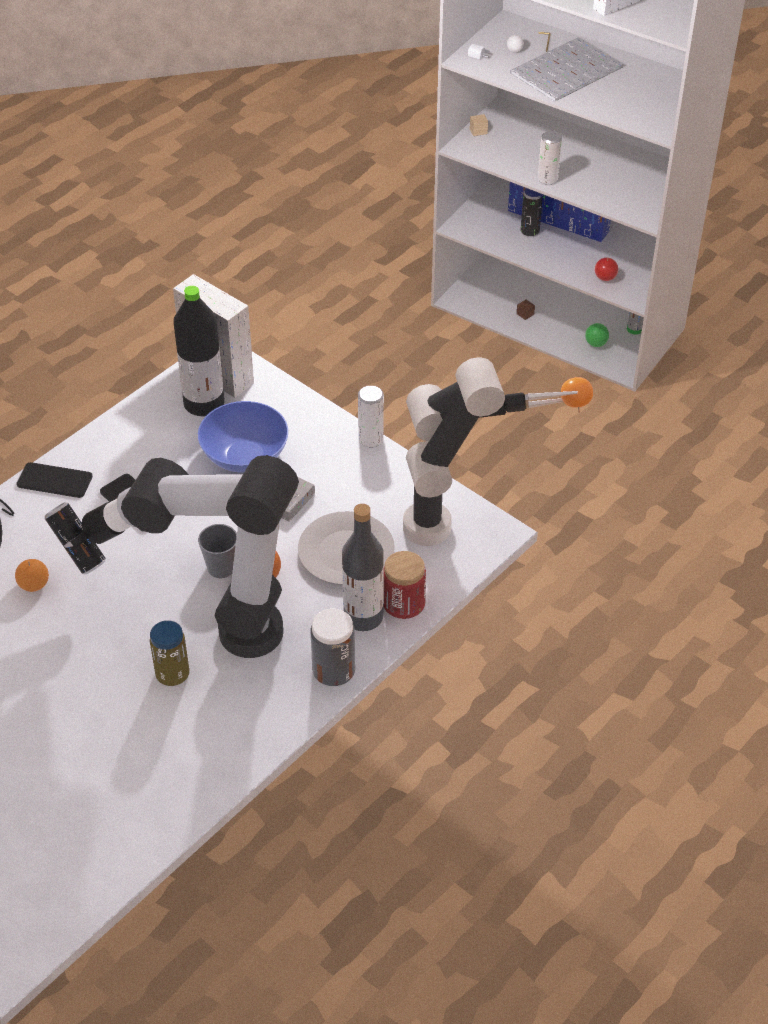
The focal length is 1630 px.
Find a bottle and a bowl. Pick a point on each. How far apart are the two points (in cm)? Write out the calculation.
Bottle: at (198, 354), depth ≈ 334.1 cm
Bowl: at (242, 434), depth ≈ 342.4 cm
Gap across the image ≈ 18.0 cm
Depth gap = 342.4 − 334.1 = 8.3 cm
Total distance = √(gap across the image² + depth gap²) = √(18.0² + 8.3²) = 19.8 cm
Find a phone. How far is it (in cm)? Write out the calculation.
Location: (54, 480)
Opposite edges: (21, 474), (88, 485)
Size in pixels = √((88 − 21)² + (485 − 474)²) = 68 px
Real size ≈ 14.3 cm
Distance = focal length × real size / size in pixels = 1630 × 14.3 / 68 = 342.8 cm
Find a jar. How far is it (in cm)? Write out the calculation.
Location: (333, 647)
Opposite edges: (311, 647), (354, 647)
Size in pixels = 354 − 311 = 43 px
Real size ≈ 7.7 cm
Distance = focal length × real size / size in pixels = 1630 × 7.7 / 43 = 291.9 cm
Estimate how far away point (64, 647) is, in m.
3.06
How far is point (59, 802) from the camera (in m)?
2.83
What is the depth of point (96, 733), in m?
2.93
